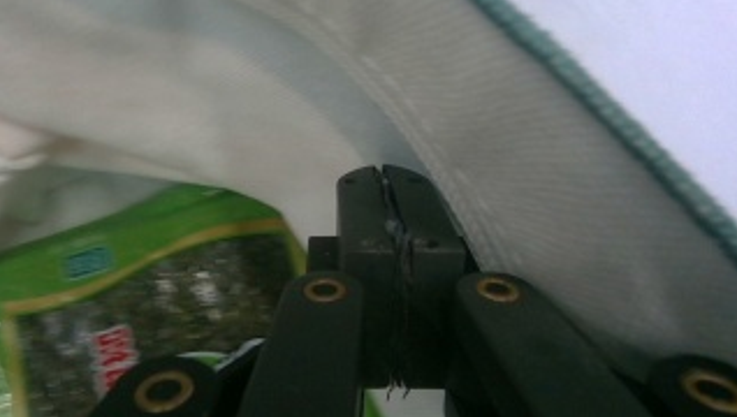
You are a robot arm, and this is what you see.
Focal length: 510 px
distance between the packet at (149, 309) and the surface at (158, 112) (inches):
2.6
est. distance the green-stitched hem at (589, 100) to the surface at (38, 364) (inches):
5.8
the surface at (40, 302) → the surface at (411, 253) length (inches):
4.6
the green-stitched hem at (589, 100)/the packet at (149, 309) farther from lens:
packet
depth at the surface at (411, 253) (inches):
3.1
viewer distance to the surface at (142, 344) (inches):
5.5
